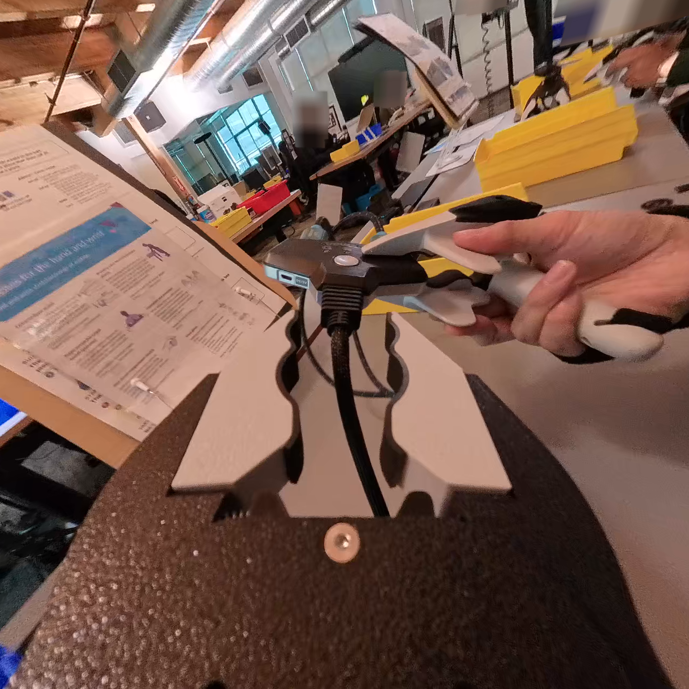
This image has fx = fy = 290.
Is point 219,314 nearer to the point the photo was taken from than the table at 559,429? Answer yes or no.

no

Give me the depth of point 195,293. (Unit: cm)

42.6cm

Checking: how far is the yellow bin at 552,138 from my camera right now in cm?

61.3cm

